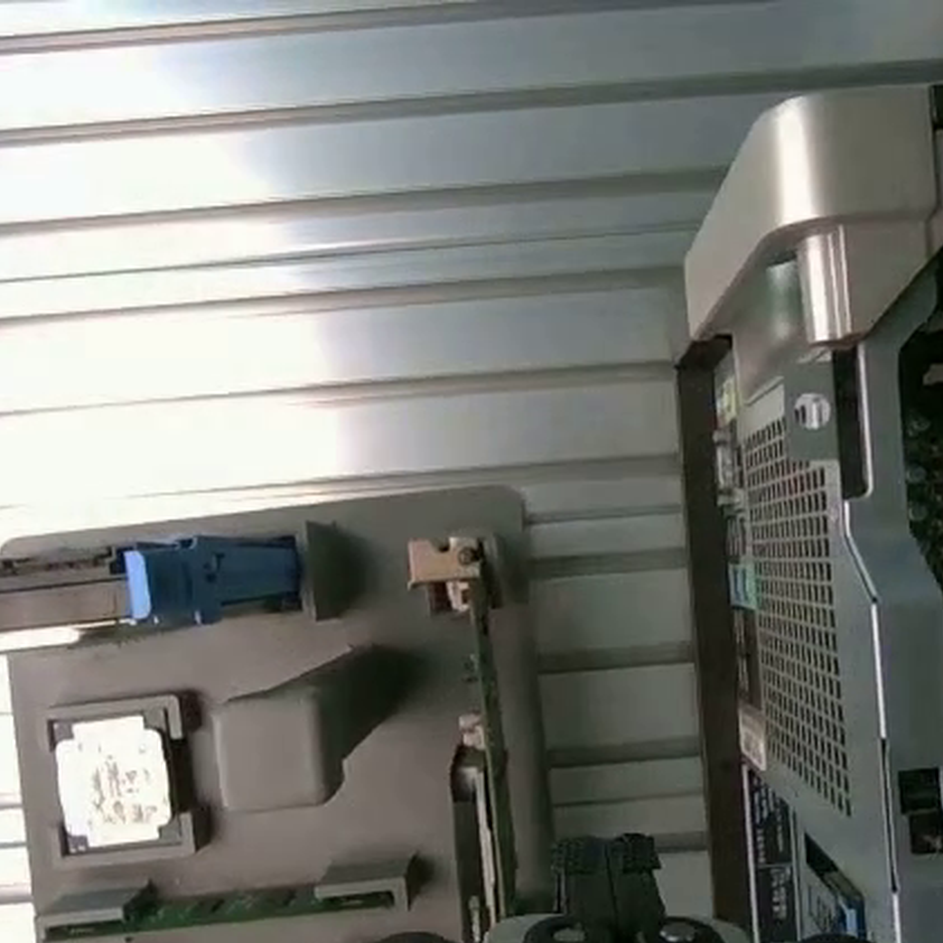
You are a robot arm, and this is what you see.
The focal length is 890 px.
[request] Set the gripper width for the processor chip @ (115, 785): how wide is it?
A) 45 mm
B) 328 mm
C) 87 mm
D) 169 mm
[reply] A)
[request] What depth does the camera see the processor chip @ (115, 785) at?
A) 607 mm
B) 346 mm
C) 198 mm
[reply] B)
